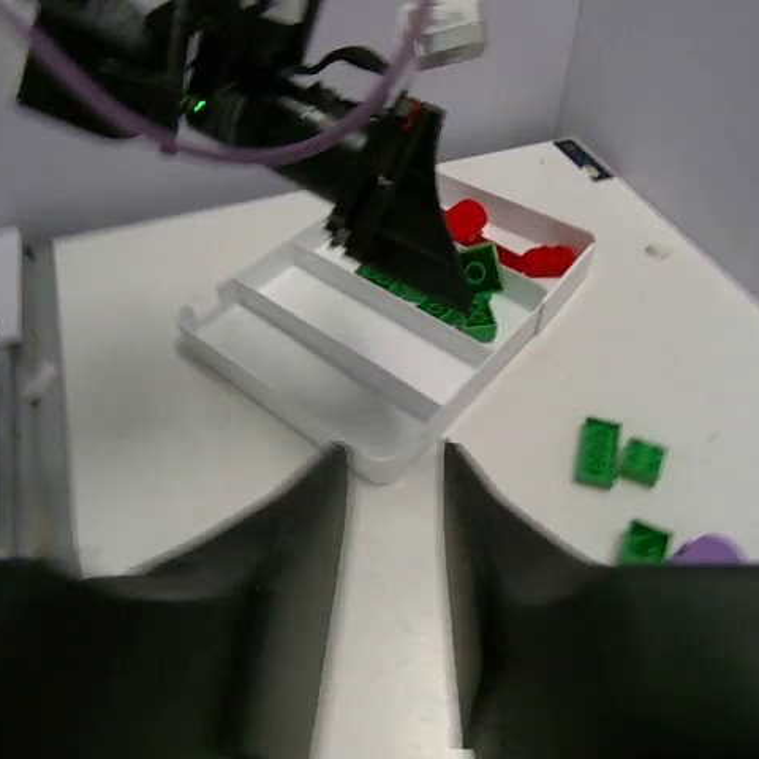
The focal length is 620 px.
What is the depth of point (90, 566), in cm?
45.7
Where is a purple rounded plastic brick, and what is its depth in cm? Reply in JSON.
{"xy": [710, 549], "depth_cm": 44.9}
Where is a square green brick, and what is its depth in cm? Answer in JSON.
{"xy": [647, 544], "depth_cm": 46.7}
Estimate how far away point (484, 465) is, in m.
0.53
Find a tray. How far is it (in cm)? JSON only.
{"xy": [345, 359], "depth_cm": 58.3}
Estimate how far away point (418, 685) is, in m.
0.41
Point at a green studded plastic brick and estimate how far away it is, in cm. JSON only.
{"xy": [598, 438], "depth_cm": 53.4}
